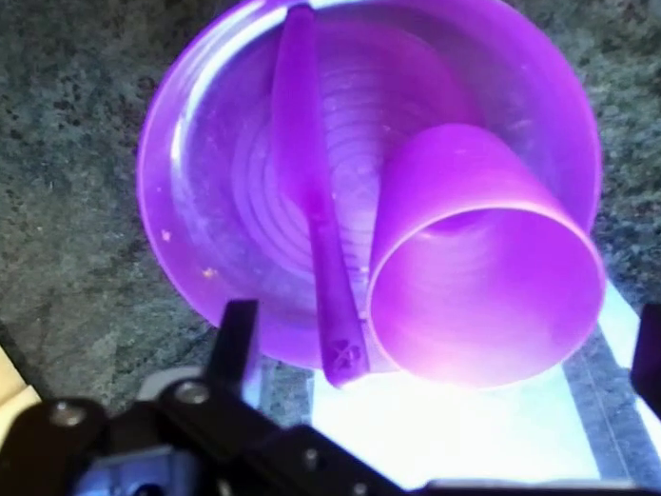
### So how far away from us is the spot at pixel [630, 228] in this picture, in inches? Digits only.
14.3

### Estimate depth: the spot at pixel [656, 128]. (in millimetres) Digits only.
333

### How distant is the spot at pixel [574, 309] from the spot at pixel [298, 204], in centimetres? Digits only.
11.8

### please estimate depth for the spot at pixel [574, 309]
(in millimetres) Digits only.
236

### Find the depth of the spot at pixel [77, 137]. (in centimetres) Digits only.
34.5

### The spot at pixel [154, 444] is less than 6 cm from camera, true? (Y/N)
N

